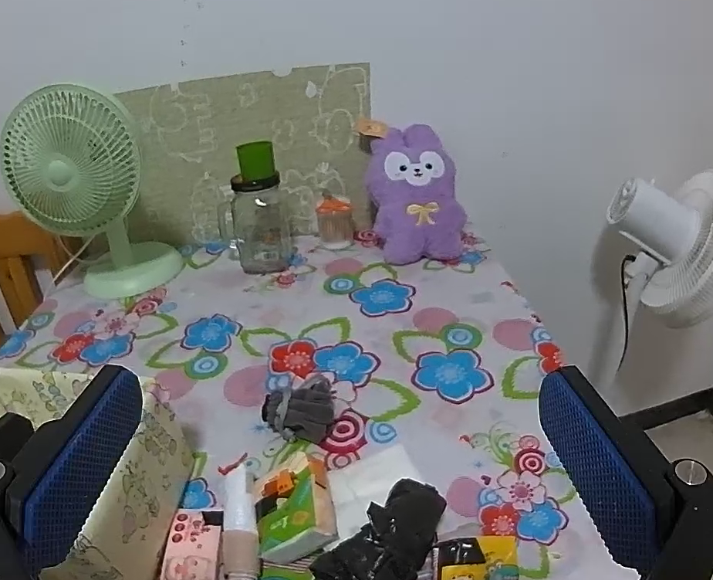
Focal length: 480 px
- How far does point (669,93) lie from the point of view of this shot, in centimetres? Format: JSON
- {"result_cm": 73.7}
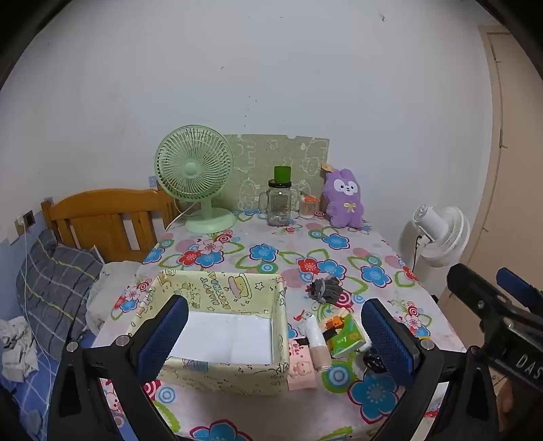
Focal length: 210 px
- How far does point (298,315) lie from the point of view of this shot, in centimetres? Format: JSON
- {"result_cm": 36.4}
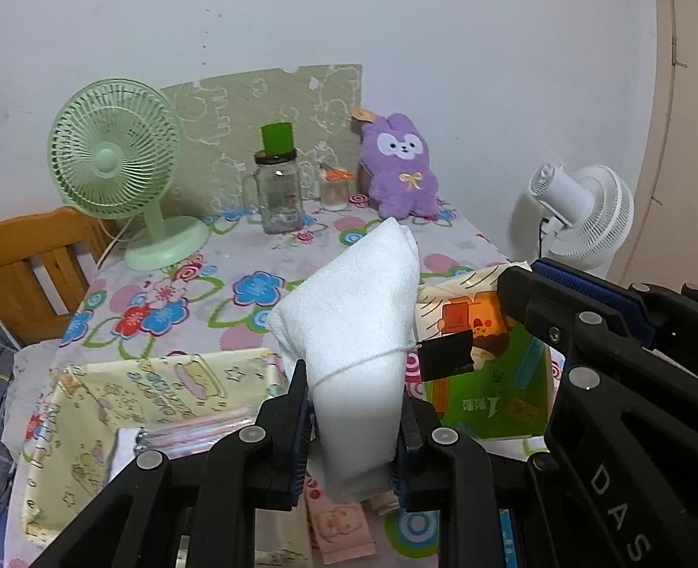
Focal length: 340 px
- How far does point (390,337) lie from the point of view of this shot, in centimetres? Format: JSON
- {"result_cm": 9.6}
